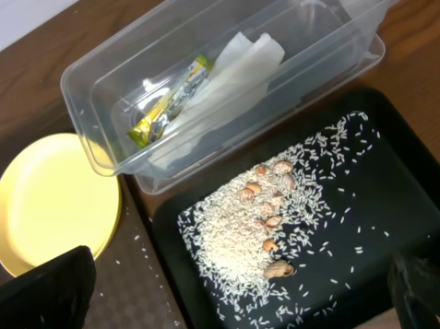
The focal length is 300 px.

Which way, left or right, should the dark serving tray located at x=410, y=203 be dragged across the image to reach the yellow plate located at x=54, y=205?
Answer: left
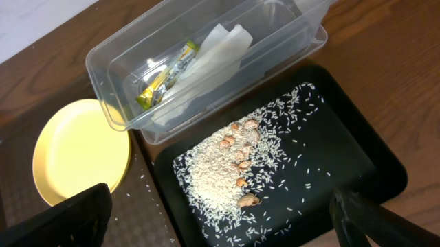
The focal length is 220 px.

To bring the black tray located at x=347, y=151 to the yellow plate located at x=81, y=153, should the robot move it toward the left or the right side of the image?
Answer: left
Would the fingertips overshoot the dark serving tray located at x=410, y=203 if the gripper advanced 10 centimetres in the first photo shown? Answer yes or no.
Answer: No
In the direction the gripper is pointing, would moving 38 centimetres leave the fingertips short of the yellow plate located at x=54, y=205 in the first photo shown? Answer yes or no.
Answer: No
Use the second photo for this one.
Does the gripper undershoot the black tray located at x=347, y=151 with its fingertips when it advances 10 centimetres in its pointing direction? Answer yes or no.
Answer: Yes
